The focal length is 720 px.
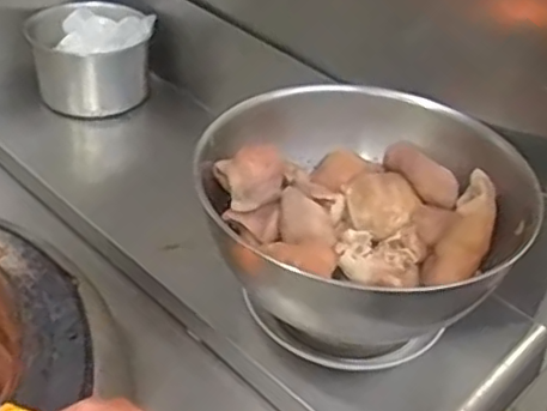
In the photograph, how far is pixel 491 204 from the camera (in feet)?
2.653

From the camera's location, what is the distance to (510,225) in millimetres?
818

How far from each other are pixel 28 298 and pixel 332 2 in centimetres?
57.2

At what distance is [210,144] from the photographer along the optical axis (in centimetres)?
82.0

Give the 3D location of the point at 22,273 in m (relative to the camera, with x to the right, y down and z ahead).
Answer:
(-0.273, 0.073, 0.813)

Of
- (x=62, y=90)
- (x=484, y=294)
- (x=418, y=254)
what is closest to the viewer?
(x=484, y=294)

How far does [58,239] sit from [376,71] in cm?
52.4

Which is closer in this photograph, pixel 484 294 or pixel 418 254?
pixel 484 294

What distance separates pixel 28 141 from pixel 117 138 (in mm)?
174

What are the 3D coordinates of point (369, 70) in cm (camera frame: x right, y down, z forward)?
(14.3, -20.3, 105.7)

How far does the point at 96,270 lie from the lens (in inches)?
40.35

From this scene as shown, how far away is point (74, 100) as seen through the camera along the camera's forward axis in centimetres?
122.1

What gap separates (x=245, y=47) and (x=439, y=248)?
1.598 feet

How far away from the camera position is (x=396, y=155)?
0.892 meters

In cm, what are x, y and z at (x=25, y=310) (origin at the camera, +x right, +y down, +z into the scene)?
(-25.5, 10.8, 77.4)

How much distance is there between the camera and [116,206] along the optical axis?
123.3cm

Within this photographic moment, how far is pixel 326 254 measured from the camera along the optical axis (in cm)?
79.6

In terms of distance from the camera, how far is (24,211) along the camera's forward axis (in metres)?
1.104

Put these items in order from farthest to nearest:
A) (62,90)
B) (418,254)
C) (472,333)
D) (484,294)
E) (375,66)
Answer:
(62,90) > (375,66) > (472,333) > (418,254) > (484,294)

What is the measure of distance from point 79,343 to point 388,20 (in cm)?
56.1

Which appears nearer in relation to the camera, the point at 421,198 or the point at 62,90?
the point at 421,198

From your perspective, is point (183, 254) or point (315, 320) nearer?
point (315, 320)

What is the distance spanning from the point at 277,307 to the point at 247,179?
15.5 centimetres
